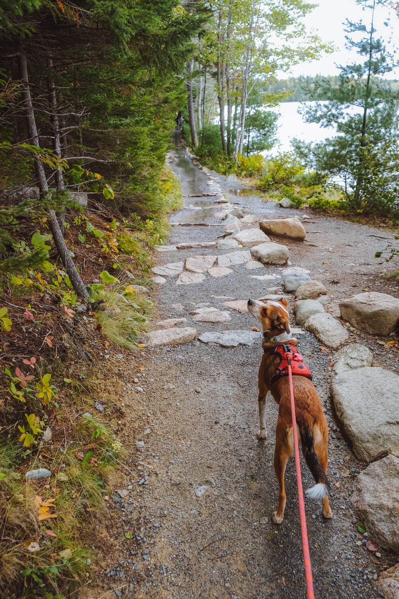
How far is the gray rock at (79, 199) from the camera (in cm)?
550.0
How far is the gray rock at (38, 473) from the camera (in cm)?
205.5
